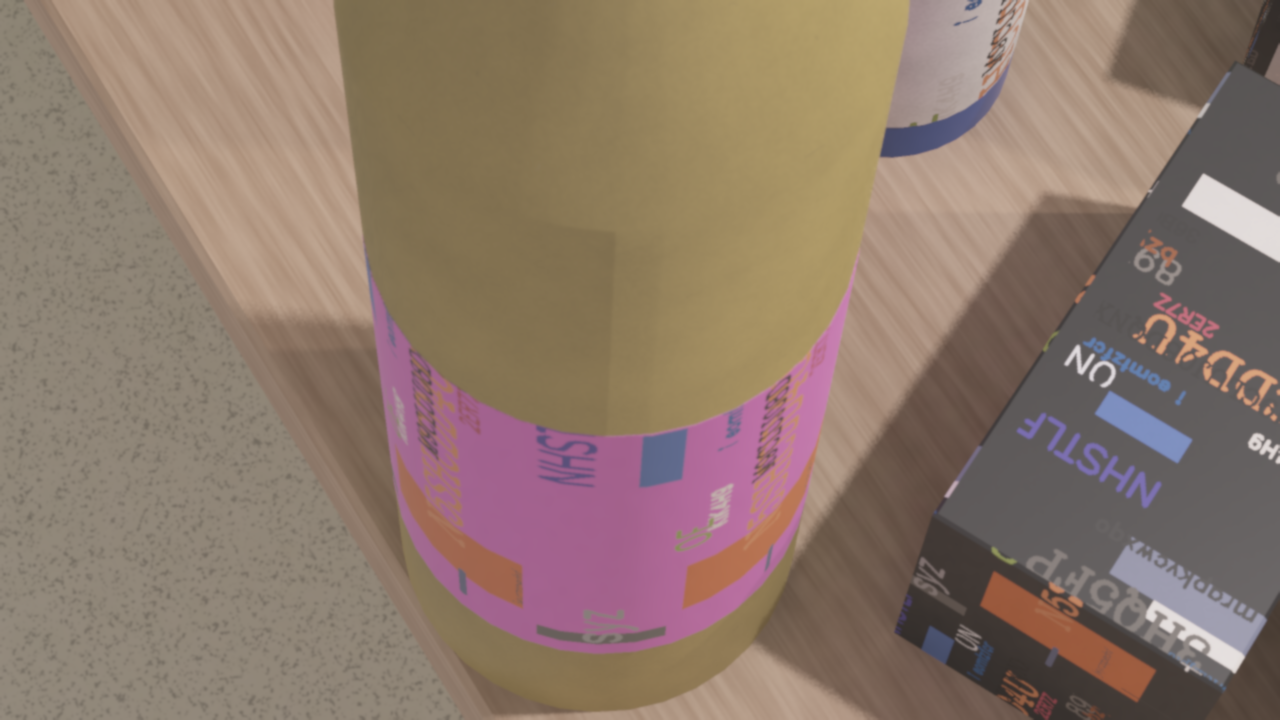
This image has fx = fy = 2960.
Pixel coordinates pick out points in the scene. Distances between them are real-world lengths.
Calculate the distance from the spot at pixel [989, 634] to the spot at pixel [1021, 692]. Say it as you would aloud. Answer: Two centimetres
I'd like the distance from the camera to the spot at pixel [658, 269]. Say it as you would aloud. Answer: Forty-four centimetres
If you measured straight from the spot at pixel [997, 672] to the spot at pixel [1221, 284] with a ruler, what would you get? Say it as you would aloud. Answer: Ten centimetres
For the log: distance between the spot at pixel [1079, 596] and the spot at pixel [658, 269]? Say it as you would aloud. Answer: Seventeen centimetres
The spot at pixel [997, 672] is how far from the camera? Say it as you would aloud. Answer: Sixty-four centimetres
